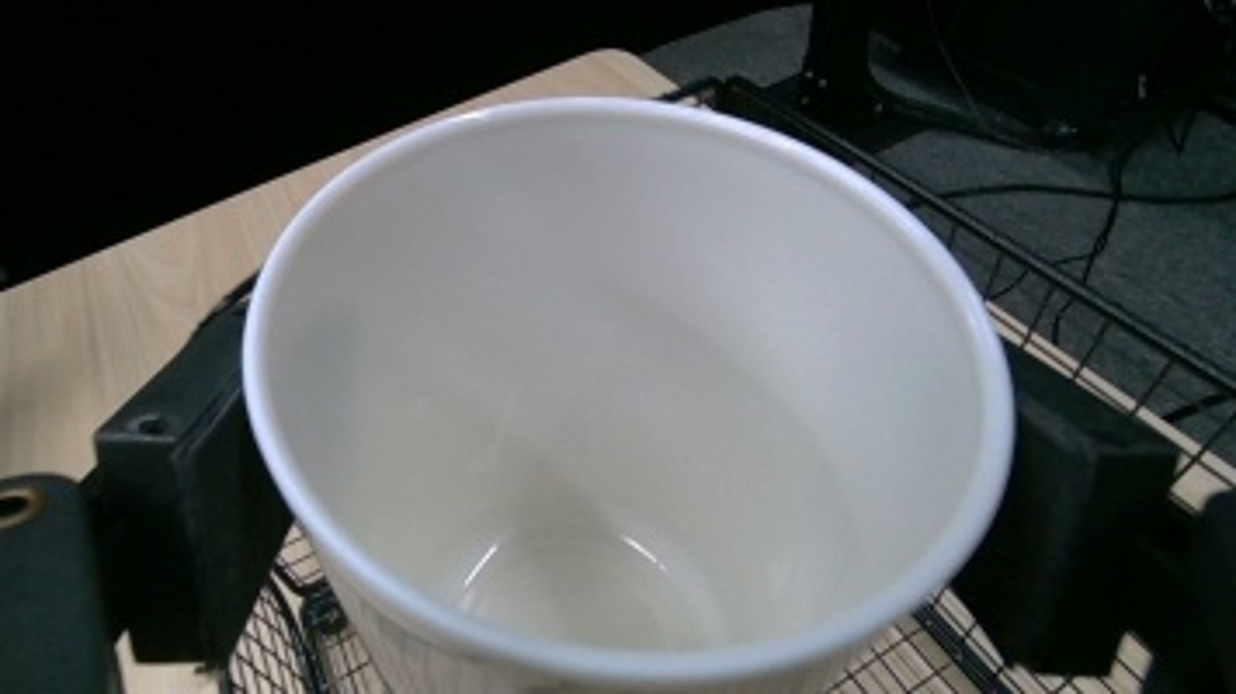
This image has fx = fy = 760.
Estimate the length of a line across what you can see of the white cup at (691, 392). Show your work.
True size ≈ 6.4 cm
Edges: (248, 397), (1008, 390)
Apparent size = √((1008 - 248)² + (397 - 390)²) = 760 px
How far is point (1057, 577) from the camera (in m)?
0.065
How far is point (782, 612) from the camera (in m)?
0.096
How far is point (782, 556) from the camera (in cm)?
9.8
